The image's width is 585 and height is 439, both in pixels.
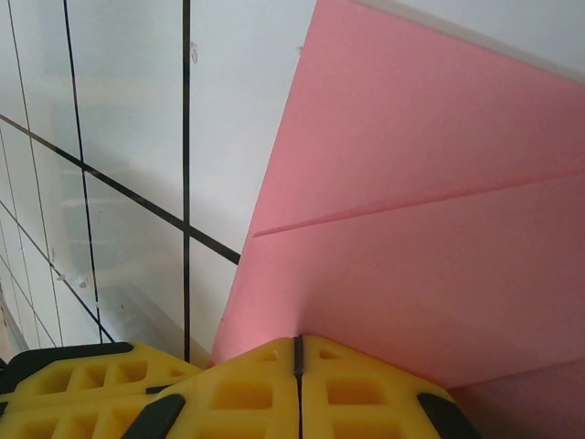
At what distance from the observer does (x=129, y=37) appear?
0.13m

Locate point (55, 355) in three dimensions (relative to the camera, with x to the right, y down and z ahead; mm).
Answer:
(-85, 47, 128)

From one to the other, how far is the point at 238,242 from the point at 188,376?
0.05 meters

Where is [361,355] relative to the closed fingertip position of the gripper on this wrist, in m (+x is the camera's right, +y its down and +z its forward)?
(0.013, -0.006, -0.015)

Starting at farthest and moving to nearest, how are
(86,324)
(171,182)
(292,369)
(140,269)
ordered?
(86,324), (140,269), (171,182), (292,369)

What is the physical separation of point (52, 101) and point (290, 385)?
0.21 m

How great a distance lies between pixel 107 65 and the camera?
14.2 centimetres

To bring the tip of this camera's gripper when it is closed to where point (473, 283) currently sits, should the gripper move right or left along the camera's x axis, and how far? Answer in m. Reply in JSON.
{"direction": "right", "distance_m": 0.029}

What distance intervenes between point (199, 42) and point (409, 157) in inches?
2.75

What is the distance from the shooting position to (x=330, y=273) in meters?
0.08

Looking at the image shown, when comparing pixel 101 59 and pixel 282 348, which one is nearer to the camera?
pixel 282 348

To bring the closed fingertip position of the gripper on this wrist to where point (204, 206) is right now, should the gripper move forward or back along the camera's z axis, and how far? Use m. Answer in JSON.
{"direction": "forward", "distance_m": 0.022}

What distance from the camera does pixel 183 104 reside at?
0.11 metres

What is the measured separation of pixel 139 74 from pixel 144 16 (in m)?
0.02

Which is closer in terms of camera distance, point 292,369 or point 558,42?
point 558,42

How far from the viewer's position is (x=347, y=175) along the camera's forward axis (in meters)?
0.07

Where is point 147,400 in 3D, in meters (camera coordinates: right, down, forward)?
(-0.045, 0.055, 0.112)

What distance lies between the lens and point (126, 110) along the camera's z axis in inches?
5.45

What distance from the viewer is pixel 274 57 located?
8.2 centimetres

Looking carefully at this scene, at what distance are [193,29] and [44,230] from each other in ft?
0.81

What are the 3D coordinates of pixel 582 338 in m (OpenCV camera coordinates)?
(0.043, 0.017, 0.053)

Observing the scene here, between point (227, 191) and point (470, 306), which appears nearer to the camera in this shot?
point (470, 306)

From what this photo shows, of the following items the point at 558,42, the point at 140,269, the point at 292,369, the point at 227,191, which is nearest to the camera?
the point at 558,42

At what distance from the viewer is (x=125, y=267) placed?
0.565ft

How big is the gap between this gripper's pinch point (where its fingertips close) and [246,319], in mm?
24

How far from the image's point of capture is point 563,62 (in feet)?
0.16

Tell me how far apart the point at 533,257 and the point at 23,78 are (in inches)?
11.49
